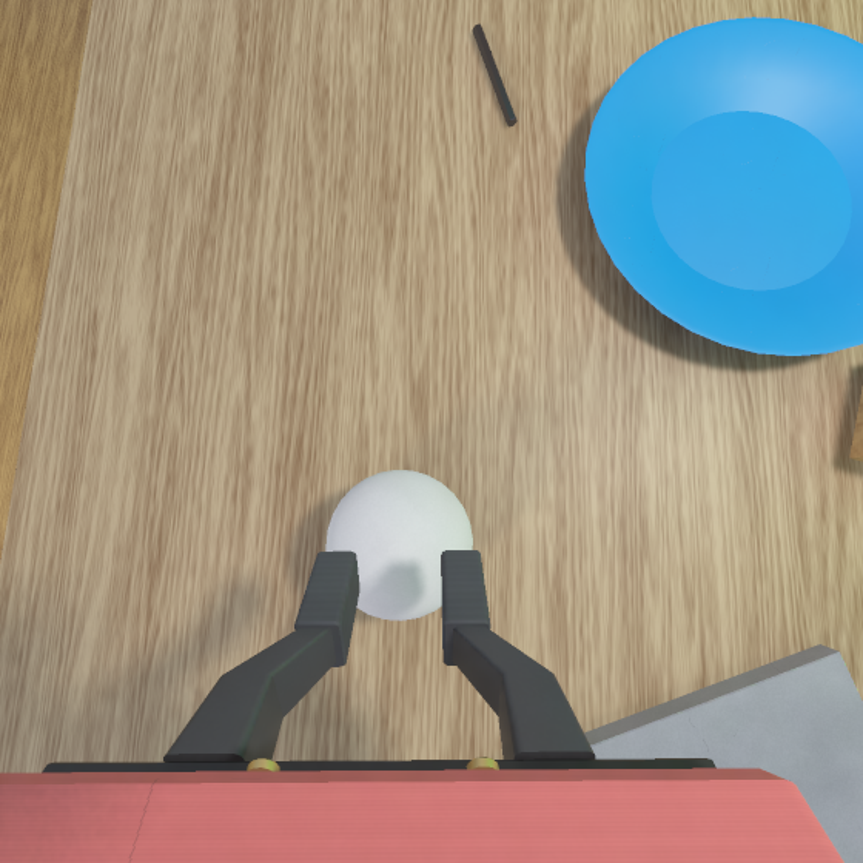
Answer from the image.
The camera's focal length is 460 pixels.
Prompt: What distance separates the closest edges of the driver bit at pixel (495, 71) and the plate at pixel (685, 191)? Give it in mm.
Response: approximately 40 millimeters

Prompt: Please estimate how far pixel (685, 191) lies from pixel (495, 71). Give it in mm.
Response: approximately 115 millimeters

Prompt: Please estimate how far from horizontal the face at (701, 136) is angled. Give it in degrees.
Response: approximately 0 degrees

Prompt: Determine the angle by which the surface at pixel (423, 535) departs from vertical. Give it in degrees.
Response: approximately 67 degrees

